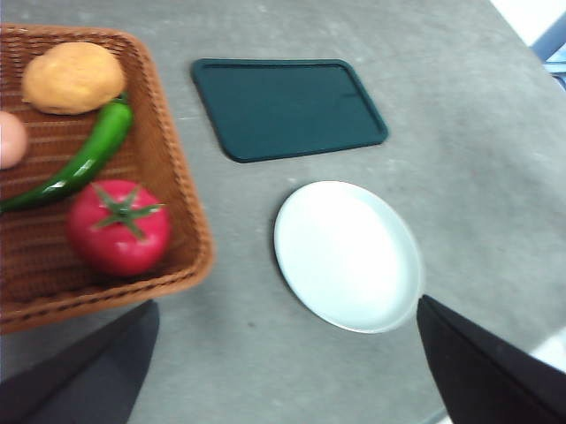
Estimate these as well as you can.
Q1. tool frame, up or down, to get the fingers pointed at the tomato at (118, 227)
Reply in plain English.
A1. The gripper should go down.

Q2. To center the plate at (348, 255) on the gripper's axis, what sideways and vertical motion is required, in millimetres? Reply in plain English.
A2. It's 69 mm to the right and 144 mm down.

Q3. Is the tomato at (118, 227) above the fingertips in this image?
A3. Yes.

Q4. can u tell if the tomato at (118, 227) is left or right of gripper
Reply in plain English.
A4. I'm going with left.

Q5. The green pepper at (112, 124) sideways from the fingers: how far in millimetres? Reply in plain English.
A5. Approximately 176 mm to the left.

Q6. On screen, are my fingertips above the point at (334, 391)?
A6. Yes.

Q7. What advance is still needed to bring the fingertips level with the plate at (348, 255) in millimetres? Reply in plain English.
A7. Something like 323 mm.

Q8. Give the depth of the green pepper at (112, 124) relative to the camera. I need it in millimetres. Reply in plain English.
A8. 399 mm or so.

